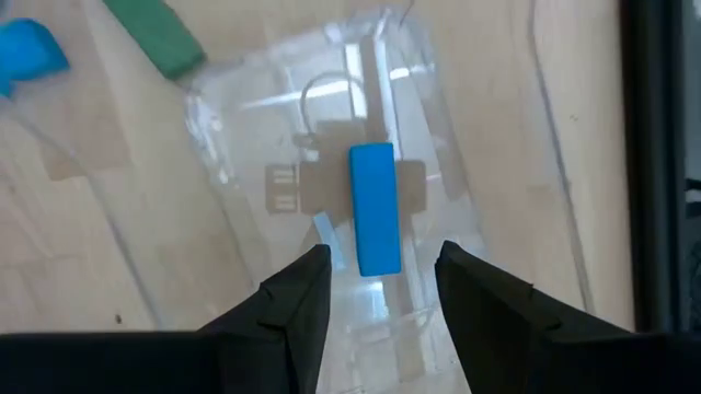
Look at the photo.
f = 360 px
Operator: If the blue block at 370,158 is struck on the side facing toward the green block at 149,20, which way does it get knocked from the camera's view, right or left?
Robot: right
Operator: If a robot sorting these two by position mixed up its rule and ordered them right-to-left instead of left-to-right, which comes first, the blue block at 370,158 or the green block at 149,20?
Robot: the blue block
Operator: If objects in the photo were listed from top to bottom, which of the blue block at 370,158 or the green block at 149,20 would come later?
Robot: the blue block
